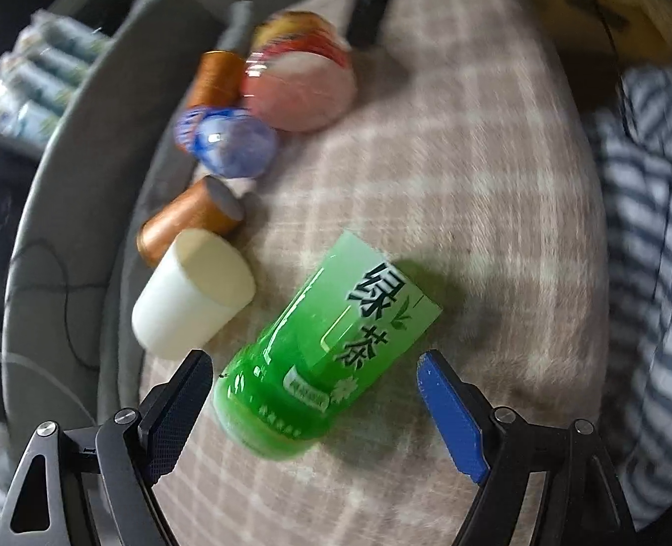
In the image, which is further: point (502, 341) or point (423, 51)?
point (423, 51)

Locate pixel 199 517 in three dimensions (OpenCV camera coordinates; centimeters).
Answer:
(-13.1, 24.7, 21.0)

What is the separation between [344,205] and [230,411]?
0.144 m

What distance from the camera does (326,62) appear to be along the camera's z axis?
0.170 m

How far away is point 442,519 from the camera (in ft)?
0.386

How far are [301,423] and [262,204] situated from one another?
18.4 cm

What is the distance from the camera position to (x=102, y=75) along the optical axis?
0.245 meters

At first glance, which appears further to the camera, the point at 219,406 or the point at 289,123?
the point at 289,123

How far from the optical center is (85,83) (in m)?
0.233

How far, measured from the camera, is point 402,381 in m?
0.154

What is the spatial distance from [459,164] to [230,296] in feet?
0.556

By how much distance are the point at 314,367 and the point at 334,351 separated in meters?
0.011

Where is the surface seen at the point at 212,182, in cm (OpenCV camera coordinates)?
(-10.3, -7.6, 23.5)

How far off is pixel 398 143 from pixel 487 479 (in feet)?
0.625

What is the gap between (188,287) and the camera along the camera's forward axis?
0.175 meters

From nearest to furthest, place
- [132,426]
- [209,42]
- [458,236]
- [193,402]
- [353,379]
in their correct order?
[132,426] < [193,402] < [353,379] < [458,236] < [209,42]

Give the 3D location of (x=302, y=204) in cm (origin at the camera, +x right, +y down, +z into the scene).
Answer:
(-2.5, -5.2, 22.6)

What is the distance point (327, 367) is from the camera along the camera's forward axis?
0.400 ft

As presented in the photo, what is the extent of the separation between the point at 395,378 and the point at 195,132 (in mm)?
256

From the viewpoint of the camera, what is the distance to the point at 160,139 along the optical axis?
34.2 centimetres

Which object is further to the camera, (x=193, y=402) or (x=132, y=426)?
(x=193, y=402)

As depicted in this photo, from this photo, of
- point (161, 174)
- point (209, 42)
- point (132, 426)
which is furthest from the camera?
point (209, 42)

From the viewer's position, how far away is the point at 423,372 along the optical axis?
111 mm
